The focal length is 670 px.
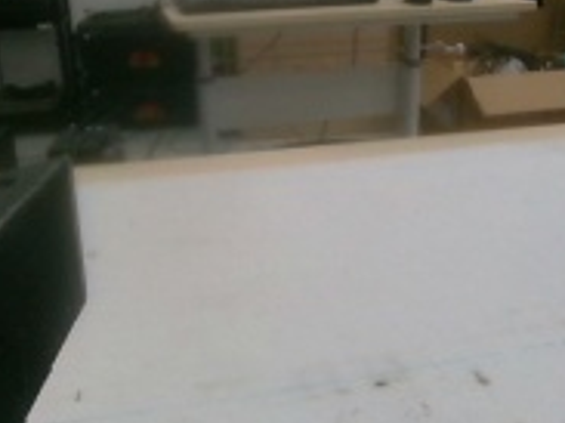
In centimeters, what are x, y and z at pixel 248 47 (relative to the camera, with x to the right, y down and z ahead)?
(-12.3, -58.9, 238.6)

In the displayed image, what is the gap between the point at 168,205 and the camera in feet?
1.150

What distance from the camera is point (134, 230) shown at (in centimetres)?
32.2

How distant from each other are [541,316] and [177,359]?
13.1cm

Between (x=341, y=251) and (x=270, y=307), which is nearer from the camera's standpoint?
(x=270, y=307)

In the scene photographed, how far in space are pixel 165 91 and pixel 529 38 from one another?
1.429 m

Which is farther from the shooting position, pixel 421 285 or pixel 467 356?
pixel 421 285

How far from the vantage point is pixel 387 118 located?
1902 millimetres

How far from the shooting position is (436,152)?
41.8 centimetres

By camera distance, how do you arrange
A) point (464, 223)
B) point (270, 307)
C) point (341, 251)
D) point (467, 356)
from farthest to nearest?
1. point (464, 223)
2. point (341, 251)
3. point (270, 307)
4. point (467, 356)

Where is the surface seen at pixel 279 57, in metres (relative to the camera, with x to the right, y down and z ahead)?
(-0.012, -0.556, 2.390)

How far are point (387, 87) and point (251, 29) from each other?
66.2 centimetres

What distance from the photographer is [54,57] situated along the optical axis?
9.501ft

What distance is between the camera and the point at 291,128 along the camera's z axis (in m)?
2.033

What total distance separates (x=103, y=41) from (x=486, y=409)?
258.6cm

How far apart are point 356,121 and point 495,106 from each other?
46.6cm

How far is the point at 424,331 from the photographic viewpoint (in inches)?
9.44

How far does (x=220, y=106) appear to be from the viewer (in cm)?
175.7

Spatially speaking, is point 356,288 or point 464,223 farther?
point 464,223

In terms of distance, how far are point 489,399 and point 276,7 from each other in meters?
1.259

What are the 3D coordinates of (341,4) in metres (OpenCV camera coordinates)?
(0.122, -0.432, 1.382)

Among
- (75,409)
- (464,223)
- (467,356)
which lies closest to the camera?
(75,409)

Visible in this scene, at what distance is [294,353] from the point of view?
0.230 meters
